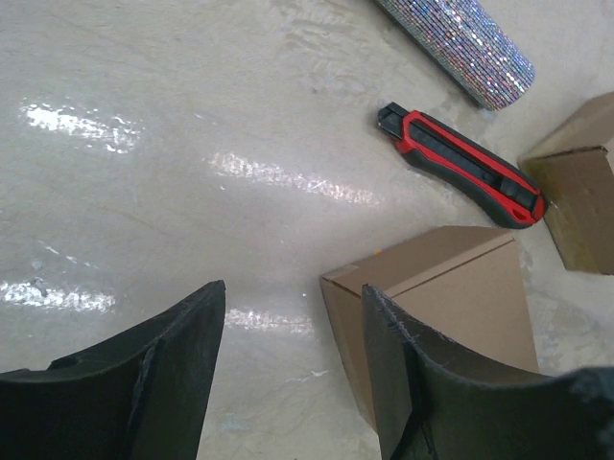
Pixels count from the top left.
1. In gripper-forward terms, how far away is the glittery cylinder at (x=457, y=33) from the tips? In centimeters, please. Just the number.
16.5
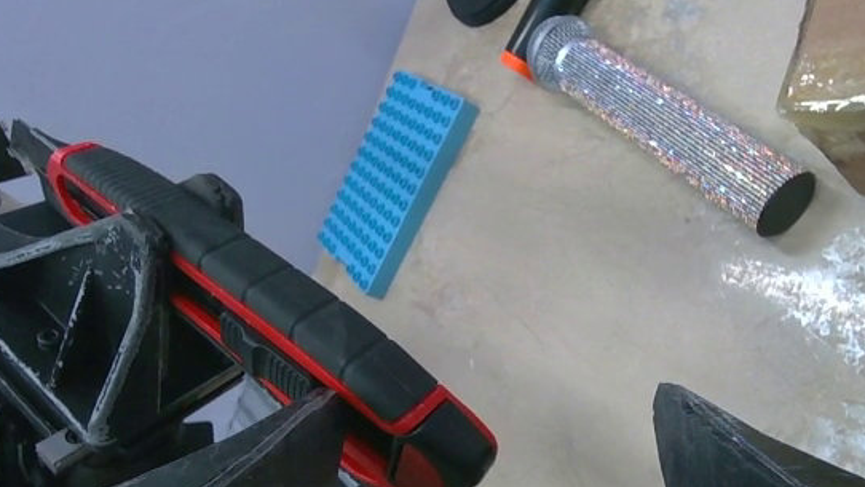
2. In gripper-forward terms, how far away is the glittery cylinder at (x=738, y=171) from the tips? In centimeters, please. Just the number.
17.7
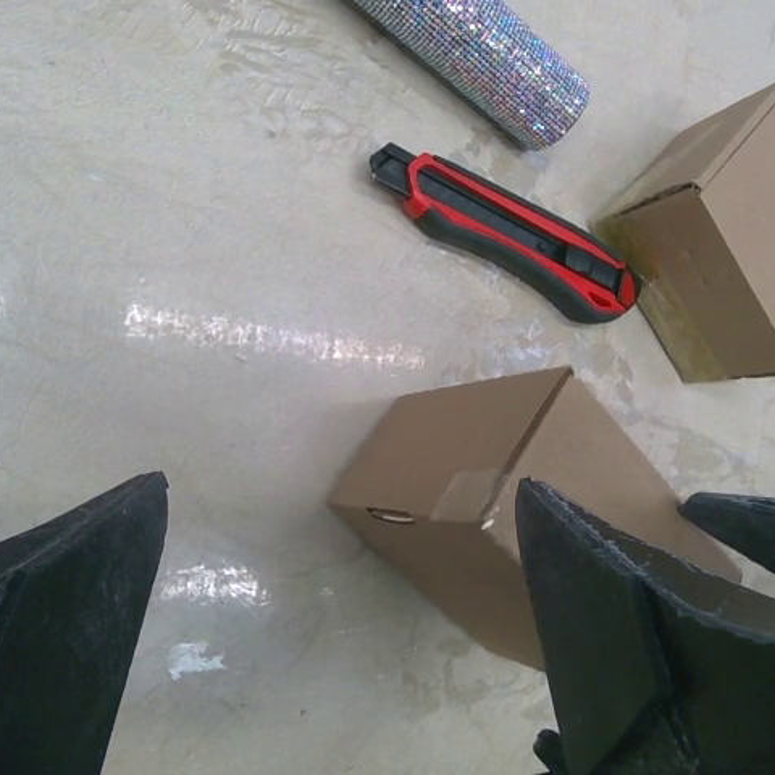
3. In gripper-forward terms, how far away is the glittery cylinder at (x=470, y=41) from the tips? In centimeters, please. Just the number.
21.0
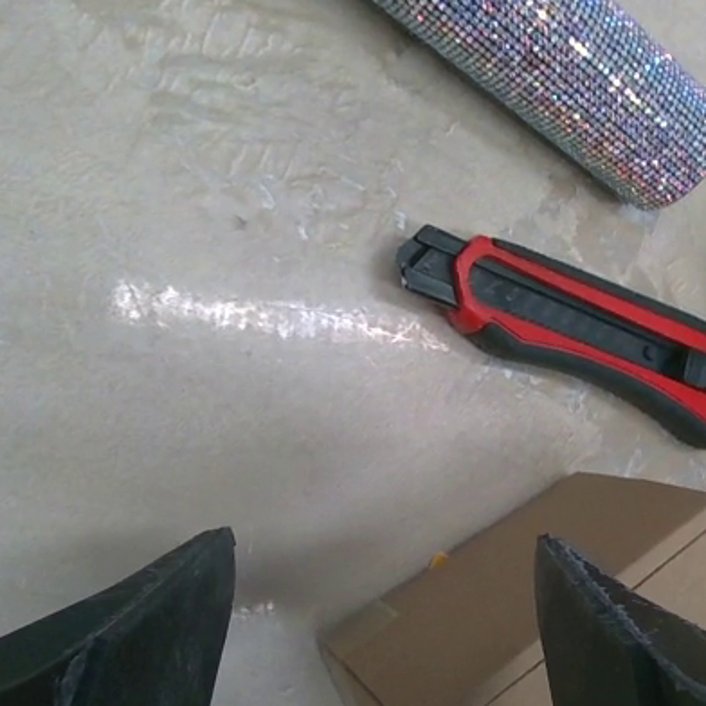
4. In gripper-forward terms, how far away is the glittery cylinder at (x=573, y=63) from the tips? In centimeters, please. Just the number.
12.2
